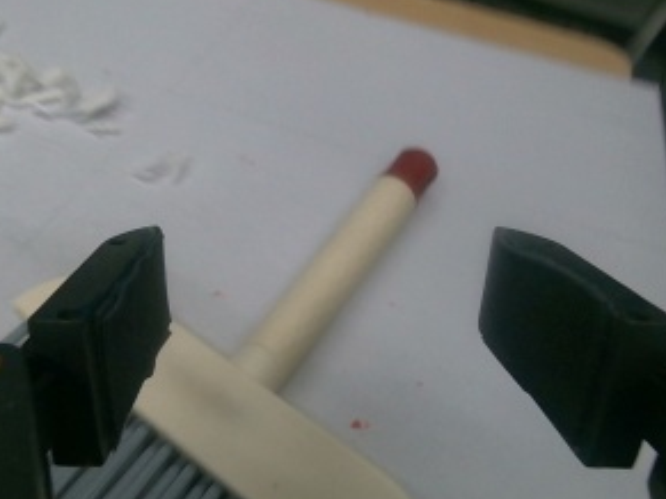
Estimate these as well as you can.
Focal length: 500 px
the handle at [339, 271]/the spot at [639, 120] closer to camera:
the handle at [339, 271]
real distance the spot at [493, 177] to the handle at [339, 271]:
11.7cm
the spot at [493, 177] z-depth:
27.9cm
